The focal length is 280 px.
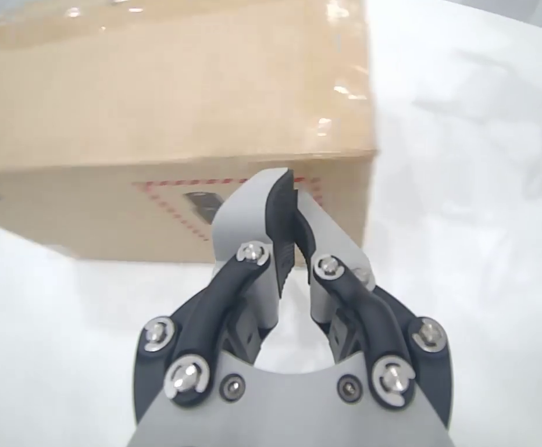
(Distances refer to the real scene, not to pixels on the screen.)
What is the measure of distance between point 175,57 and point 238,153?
69mm

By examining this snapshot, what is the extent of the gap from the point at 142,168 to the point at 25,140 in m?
0.071

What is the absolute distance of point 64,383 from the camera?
0.266 meters

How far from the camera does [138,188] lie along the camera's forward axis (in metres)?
0.165

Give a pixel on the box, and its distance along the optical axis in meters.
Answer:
[157, 78], 0.137 meters

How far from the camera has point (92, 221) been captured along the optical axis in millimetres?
214

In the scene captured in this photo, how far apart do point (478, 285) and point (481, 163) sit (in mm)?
127

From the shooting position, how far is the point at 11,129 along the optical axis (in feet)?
0.507

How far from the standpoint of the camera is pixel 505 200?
240 mm

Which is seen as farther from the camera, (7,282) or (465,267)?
(7,282)

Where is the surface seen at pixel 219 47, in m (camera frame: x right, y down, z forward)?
(-0.027, -0.091, 0.135)

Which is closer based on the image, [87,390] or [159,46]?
[159,46]

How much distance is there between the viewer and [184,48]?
139mm

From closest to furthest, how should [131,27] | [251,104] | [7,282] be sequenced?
1. [251,104]
2. [131,27]
3. [7,282]

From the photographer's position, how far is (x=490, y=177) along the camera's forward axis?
0.252 m

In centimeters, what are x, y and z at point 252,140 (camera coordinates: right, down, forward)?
(-0.8, -3.8, 12.3)

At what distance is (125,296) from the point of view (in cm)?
28.9

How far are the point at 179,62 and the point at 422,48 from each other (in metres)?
0.367
